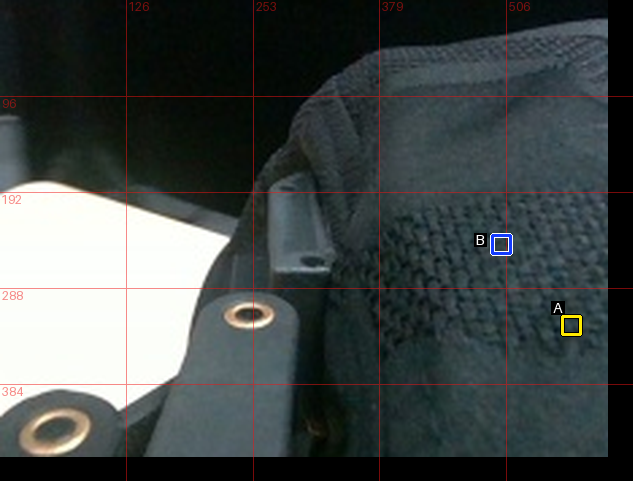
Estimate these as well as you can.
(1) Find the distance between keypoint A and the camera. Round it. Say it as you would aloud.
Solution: Six centimetres.
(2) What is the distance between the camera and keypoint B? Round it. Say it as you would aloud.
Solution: Seven centimetres.
